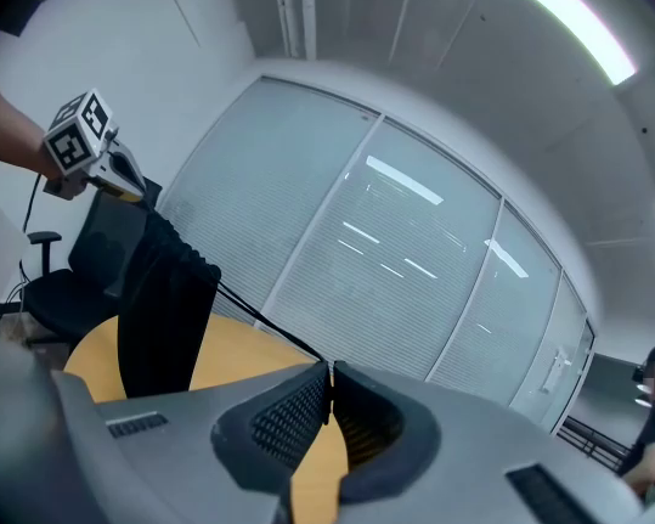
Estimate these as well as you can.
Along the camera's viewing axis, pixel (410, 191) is 41.6 in out.
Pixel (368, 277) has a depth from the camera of 39.7 in.
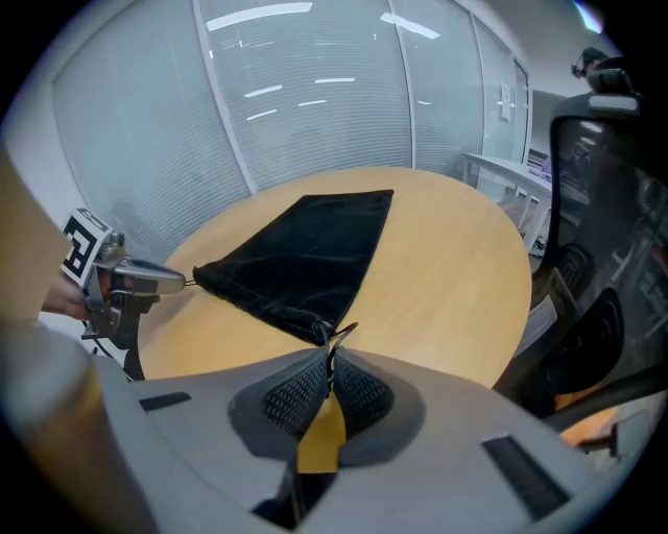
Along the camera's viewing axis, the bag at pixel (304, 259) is 7.9 in out.
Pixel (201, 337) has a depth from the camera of 5.7 in.
